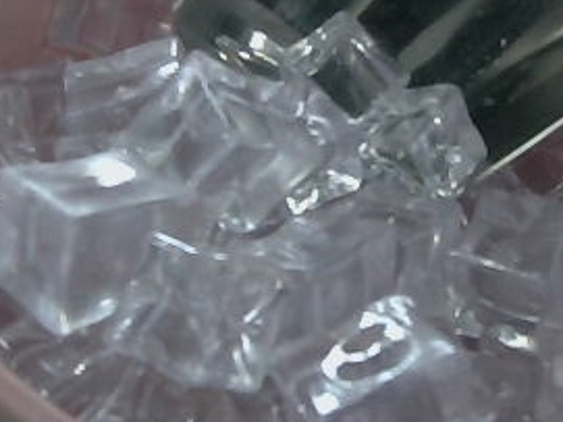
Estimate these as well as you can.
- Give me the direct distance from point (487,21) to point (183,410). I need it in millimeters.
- 111 millimeters
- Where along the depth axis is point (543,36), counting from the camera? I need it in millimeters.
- 217 millimeters
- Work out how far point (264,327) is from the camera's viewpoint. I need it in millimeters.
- 187 millimeters
